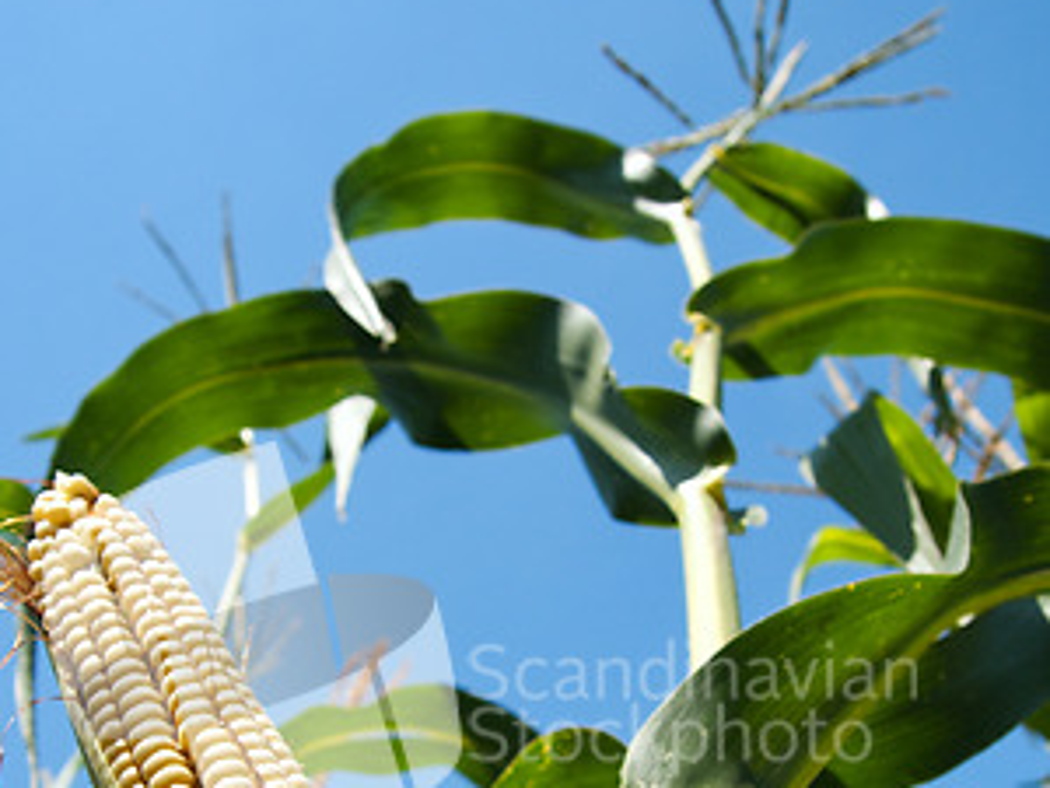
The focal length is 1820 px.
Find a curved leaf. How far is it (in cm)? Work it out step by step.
Pixel: (411, 376)
Opposite edges: (103, 383), (726, 432)
Apparent size = √((726 − 103)² + (432 − 383)²) = 625 px
Actual size ≈ 42.0 cm
Distance from the camera = focal length × actual size / apparent size = 1820 × 42.0 / 625 = 122.3 cm
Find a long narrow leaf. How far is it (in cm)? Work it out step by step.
Pixel: (502, 180)
Opposite edges: (341, 173), (680, 187)
Apparent size = √((680 − 341)² + (187 − 173)²) = 339 px
Actual size ≈ 25.2 cm
Distance from the camera = focal length × actual size / apparent size = 1820 × 25.2 / 339 = 135.3 cm
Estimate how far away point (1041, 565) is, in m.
0.97
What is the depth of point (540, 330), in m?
1.20
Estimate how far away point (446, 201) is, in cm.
136.4
